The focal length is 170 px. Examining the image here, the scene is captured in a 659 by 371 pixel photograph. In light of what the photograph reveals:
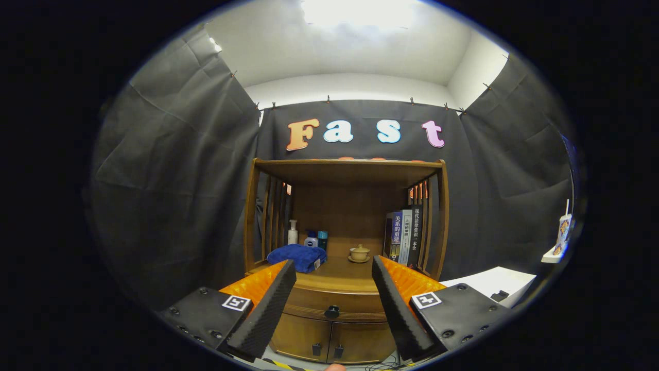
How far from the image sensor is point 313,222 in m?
0.795

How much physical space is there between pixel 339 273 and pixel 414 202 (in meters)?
0.431

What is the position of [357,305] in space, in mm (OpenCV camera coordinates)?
(66, 355, 358)

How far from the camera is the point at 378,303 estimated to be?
0.350 meters

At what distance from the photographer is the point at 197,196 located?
72.9cm

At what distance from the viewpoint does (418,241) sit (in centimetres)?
50.7

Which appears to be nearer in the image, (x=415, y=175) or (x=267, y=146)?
(x=415, y=175)

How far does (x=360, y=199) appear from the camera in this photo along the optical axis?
78.3cm

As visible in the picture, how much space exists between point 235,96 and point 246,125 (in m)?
0.359

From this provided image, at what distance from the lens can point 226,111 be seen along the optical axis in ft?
3.186

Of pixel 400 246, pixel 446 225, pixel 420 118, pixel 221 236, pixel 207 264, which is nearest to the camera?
pixel 446 225

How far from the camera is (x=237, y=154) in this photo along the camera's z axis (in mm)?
1154

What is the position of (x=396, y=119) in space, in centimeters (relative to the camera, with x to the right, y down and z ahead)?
(55.5, -72.8, 126.9)

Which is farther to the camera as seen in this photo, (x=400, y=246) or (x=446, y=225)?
(x=400, y=246)

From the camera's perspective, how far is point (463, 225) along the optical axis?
3.216ft

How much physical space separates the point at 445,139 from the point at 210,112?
1.839 meters

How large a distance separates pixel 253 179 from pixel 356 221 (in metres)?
0.496
